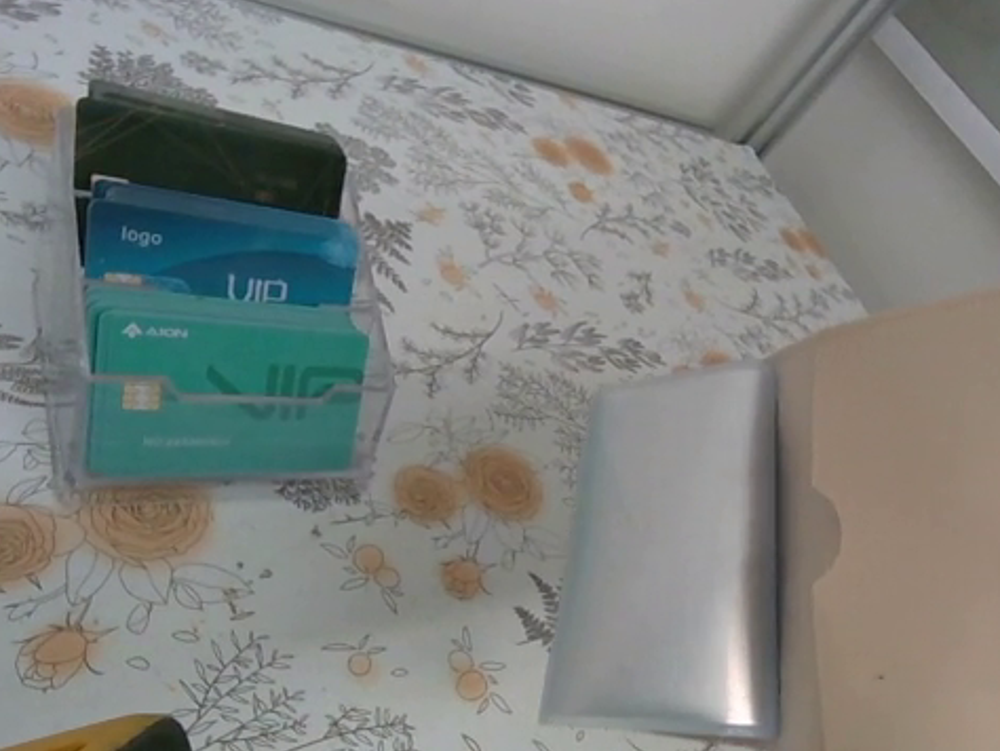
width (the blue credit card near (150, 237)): 3 cm
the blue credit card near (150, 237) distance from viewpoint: 27 cm
